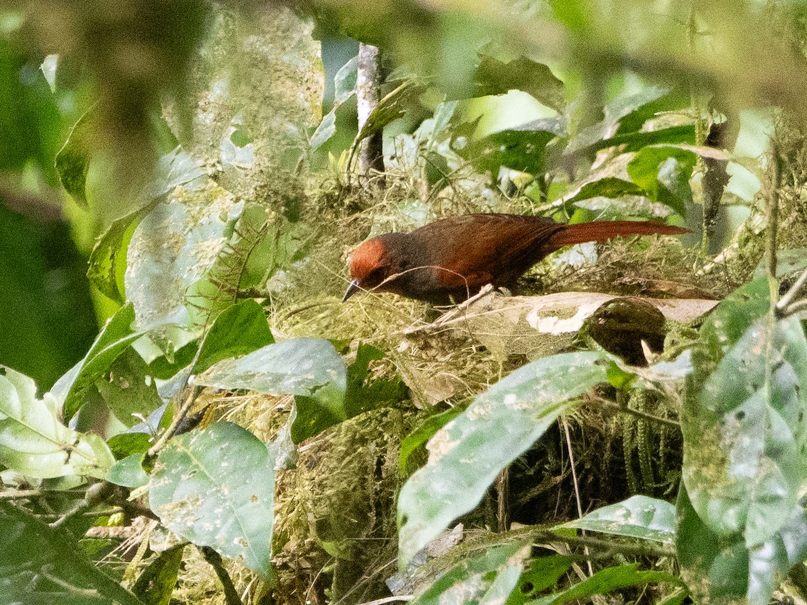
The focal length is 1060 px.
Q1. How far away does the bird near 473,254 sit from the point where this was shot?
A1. Approximately 64.9 centimetres.

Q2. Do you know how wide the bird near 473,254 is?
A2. Approximately 4.6 centimetres.

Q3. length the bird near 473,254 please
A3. Approximately 20.6 centimetres.

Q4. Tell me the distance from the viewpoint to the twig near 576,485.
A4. Approximately 51.9 centimetres.

